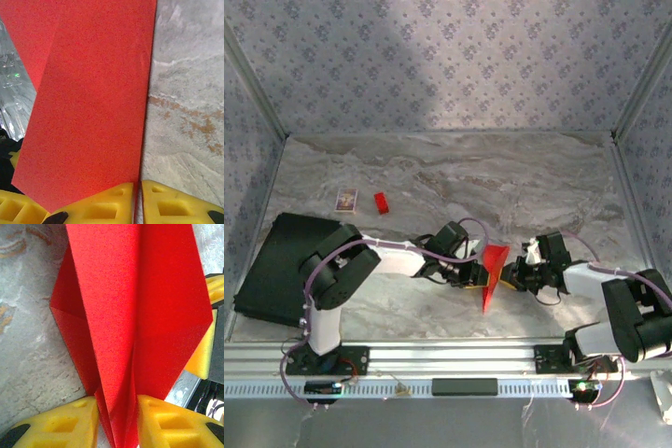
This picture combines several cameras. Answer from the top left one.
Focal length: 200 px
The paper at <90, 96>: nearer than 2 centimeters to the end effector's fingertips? no
